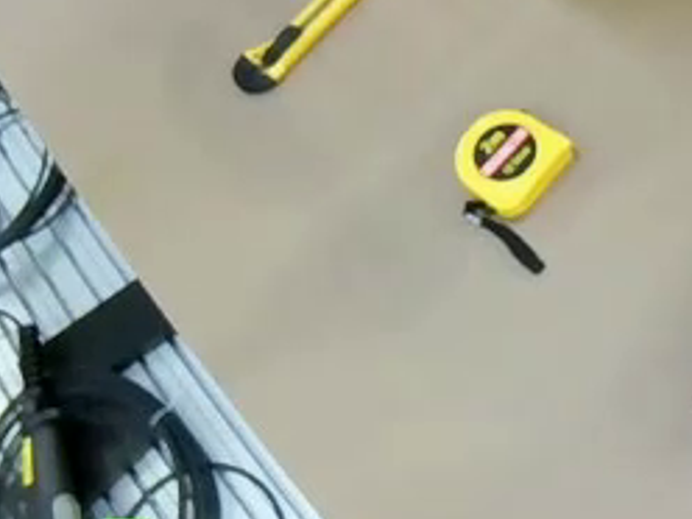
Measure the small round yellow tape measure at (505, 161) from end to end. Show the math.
Actual span: about 6.1 cm
Edges: (476, 197), (540, 120)
Apparent span = sqrt((540 - 476)^2 + (197 - 120)^2) = 100 px
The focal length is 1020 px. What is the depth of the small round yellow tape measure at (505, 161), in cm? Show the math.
Distance = focal length * actual span / apparent span = 1020 * 6.1 / 100 = 62.2 cm
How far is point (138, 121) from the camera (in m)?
0.714
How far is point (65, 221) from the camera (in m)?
0.882
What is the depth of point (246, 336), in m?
0.620
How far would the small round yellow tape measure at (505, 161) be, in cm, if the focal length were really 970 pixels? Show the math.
Distance = focal length * actual span / apparent span = 970 * 6.1 / 100 = 59.2 cm
